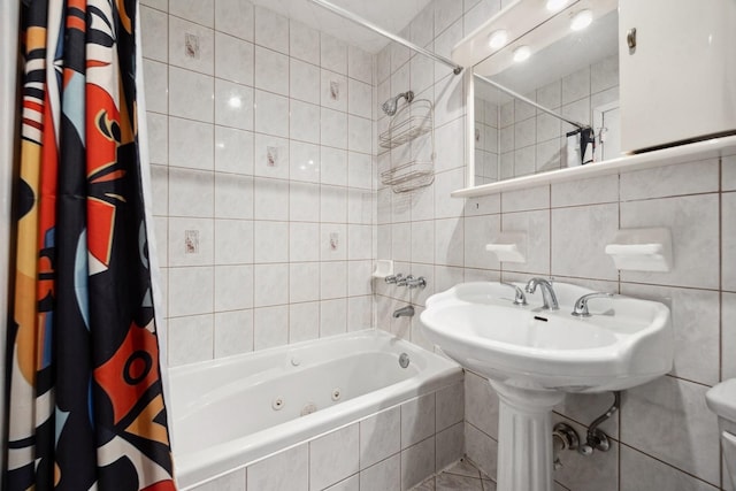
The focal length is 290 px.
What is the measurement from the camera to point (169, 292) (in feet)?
4.67

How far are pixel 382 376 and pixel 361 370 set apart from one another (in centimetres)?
13

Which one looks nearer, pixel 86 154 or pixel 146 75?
pixel 86 154

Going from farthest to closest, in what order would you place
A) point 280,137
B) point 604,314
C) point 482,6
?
point 280,137
point 482,6
point 604,314

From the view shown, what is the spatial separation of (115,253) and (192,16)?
161cm

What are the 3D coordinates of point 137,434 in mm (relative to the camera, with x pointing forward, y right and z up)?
(485, -381, -312)

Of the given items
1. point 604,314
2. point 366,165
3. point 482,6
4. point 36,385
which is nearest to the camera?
point 36,385

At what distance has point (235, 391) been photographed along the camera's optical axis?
4.77 ft

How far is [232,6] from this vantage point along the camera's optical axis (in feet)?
5.13

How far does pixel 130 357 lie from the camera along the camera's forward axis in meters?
0.49

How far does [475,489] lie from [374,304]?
1.11 metres

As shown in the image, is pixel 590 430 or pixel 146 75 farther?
pixel 146 75

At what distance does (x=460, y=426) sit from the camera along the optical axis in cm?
144

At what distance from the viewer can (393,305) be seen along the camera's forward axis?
1.91m

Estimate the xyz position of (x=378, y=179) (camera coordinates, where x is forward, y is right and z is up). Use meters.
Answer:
(2.06, 0.08, 0.46)

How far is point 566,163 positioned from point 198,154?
1.63 meters

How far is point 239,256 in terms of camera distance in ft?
5.25

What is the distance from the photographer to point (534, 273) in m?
1.16

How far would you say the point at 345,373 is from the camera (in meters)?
1.78

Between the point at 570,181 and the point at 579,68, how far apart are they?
37 cm

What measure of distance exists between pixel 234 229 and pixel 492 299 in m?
1.33

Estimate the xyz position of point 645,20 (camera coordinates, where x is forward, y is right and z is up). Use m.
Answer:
(0.78, 0.74, 0.60)
